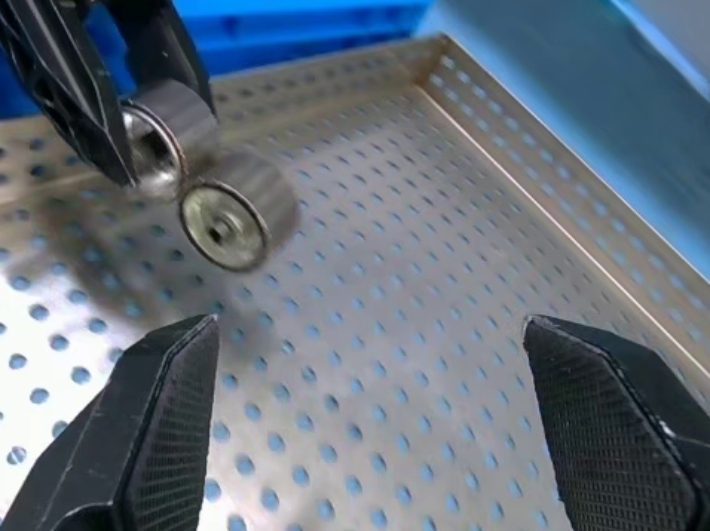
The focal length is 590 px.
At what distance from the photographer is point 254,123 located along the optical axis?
1.002ft

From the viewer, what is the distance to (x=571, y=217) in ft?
1.23

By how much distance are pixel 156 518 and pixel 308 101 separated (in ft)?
0.96

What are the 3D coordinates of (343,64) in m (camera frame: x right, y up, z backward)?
(-0.006, 0.113, -0.333)

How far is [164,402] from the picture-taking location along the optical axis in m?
0.07

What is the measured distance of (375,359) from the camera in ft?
0.84

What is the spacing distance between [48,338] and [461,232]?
221mm

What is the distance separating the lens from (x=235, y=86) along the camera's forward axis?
276mm

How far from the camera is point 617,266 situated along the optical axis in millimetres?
366

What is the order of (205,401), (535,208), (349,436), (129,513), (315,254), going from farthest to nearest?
1. (535,208)
2. (315,254)
3. (349,436)
4. (205,401)
5. (129,513)

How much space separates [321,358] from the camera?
24.4 cm

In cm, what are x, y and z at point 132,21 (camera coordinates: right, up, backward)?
(-8.2, 9.1, -21.3)

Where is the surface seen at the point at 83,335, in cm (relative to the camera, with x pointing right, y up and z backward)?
(-9.8, -2.5, -20.4)

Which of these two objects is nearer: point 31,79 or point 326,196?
point 31,79

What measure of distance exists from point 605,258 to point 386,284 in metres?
0.16

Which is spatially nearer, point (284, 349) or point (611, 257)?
point (284, 349)

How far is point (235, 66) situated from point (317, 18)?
51mm

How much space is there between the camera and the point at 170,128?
186 millimetres

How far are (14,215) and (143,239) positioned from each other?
4.9cm

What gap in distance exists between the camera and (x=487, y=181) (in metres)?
0.37

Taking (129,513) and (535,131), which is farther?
(535,131)

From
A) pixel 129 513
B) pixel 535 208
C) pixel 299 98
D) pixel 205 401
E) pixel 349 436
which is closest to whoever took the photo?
pixel 129 513
